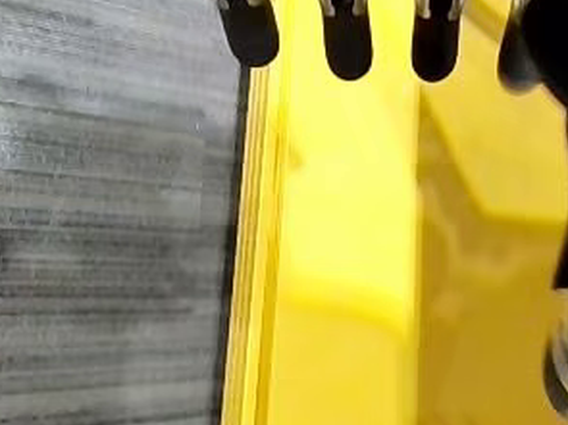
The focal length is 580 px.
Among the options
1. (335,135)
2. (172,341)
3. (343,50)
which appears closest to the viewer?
(343,50)

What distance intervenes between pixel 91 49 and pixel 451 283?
0.406 m

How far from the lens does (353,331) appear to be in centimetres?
42.4

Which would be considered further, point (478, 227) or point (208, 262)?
point (208, 262)

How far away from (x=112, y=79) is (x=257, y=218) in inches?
10.61

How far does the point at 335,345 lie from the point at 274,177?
0.129 metres

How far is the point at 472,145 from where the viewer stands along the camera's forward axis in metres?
0.478

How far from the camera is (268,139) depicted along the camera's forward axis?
0.429m

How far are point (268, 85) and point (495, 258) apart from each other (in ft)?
0.771

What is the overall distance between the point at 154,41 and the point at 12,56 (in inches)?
4.80

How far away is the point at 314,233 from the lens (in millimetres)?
425

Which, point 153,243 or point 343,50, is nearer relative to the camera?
point 343,50

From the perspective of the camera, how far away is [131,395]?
0.589 metres

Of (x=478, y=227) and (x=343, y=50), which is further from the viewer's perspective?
(x=478, y=227)

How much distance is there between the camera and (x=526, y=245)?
48.3 cm

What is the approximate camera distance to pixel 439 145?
0.468m

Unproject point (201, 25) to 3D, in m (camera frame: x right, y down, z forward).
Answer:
(-0.082, -0.198, 0.646)

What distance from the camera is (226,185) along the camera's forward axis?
0.640m

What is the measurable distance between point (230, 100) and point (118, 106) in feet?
0.356

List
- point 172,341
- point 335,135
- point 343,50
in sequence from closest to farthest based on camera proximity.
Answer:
point 343,50 < point 335,135 < point 172,341

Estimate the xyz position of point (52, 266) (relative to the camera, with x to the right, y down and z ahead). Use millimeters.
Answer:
(-200, 48, 584)

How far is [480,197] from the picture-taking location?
18.68 inches

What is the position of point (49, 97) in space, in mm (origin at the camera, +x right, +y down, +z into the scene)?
(-205, -105, 588)
